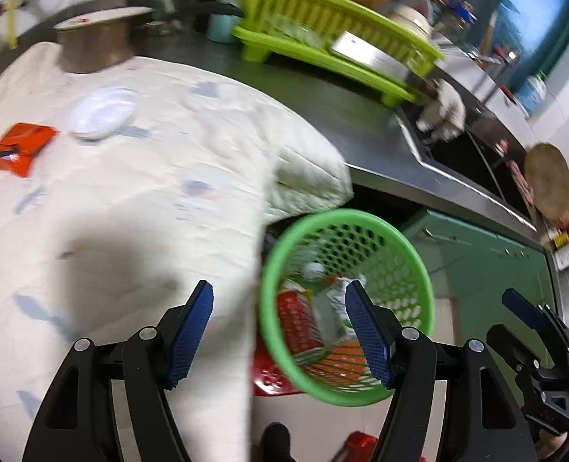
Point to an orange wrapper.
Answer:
(20,148)

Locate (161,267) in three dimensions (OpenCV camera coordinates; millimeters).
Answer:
(-95, 29, 170)

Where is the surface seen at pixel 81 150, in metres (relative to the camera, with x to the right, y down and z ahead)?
(-0.220, -0.085, 0.187)

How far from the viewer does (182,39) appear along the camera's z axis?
1.210 feet

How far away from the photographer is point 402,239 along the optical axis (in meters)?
0.36

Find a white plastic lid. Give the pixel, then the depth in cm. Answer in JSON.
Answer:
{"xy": [101, 113], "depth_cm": 21.4}

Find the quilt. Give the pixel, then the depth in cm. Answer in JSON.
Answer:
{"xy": [119, 204], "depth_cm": 17.9}

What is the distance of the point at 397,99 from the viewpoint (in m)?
0.42

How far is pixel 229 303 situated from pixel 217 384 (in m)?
0.06

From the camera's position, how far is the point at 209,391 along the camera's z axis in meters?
0.14

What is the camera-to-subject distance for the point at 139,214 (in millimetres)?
182

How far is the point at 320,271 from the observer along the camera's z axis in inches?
17.82

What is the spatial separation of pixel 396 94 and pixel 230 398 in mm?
532

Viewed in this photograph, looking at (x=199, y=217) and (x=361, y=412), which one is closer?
(x=199, y=217)

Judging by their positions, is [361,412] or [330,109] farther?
[361,412]

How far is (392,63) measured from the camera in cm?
32.2

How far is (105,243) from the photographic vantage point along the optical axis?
16.1 cm

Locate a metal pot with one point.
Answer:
(95, 43)

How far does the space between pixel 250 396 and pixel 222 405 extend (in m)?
0.03

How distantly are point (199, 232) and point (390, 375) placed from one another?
0.17 m

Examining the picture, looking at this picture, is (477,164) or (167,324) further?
(477,164)
